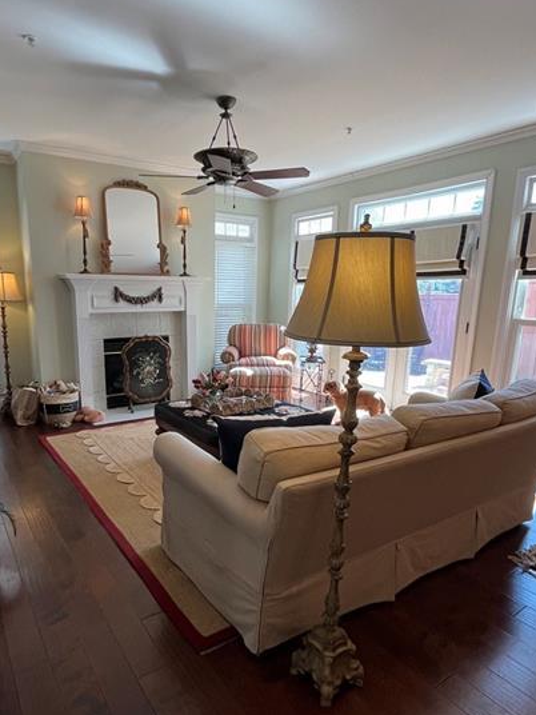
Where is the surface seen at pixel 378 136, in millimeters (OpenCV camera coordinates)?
(1007, -2066, 4483)

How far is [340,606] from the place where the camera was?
1.91 metres

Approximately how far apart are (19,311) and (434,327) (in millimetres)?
4787

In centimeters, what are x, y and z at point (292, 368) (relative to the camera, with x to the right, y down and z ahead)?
(32, 18, 640)

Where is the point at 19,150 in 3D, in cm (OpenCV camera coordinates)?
(-256, -211, 445)

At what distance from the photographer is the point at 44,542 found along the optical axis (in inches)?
94.4

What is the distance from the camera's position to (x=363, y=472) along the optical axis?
5.65 feet

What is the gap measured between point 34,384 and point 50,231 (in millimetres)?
1658

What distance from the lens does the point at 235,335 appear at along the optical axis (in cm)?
617

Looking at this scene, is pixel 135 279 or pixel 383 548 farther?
pixel 135 279

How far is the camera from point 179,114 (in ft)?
12.3

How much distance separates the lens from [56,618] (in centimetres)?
184

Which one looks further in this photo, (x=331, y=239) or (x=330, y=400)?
(x=330, y=400)

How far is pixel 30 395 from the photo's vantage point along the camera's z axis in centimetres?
443

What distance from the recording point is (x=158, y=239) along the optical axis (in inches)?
210

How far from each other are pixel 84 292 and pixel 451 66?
3.73 m

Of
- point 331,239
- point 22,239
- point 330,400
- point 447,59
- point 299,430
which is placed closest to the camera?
point 331,239

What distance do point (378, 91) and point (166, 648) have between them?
12.4ft

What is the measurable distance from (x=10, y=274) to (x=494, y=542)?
4.93 meters

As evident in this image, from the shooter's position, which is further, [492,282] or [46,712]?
[492,282]

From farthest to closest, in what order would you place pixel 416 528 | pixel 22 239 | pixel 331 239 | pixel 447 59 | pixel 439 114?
pixel 22 239 > pixel 439 114 > pixel 447 59 > pixel 416 528 > pixel 331 239

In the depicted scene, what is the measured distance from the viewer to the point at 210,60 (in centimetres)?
290

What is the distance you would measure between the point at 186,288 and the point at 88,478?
113 inches
